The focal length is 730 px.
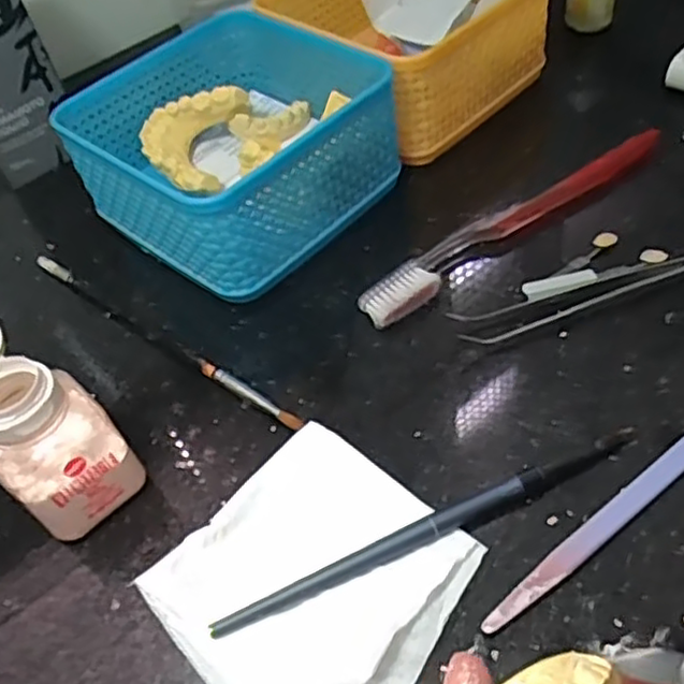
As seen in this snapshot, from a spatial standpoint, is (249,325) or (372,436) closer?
(372,436)

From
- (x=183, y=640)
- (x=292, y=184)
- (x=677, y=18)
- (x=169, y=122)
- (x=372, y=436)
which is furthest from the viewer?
(x=677, y=18)

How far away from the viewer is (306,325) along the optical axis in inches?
13.45

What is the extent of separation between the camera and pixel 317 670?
0.757 feet

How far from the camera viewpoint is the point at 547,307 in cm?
32.0

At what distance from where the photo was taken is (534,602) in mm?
239

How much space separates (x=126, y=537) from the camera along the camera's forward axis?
285 mm

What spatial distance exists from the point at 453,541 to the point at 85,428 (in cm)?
14.4

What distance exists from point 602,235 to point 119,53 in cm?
41.1

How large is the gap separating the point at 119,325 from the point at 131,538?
11.6 centimetres

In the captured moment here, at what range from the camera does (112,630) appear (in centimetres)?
26.0

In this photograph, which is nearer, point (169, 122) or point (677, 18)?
point (169, 122)

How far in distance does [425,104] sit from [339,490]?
0.212 meters

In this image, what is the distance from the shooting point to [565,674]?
0.154 metres

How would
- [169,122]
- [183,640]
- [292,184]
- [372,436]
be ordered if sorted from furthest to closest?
[169,122] > [292,184] > [372,436] > [183,640]

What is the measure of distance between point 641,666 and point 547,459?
114 millimetres

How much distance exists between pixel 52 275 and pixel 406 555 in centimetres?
24.4

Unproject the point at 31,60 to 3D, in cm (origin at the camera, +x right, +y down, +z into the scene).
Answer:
(-17.0, -15.5, 41.7)

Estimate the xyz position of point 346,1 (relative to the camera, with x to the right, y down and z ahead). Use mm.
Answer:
(3, -215, 469)

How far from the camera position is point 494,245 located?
354mm

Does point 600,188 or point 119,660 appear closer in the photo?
point 119,660

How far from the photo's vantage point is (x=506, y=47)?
1.331 ft

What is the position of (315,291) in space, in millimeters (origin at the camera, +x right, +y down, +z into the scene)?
(-13, -24, 355)
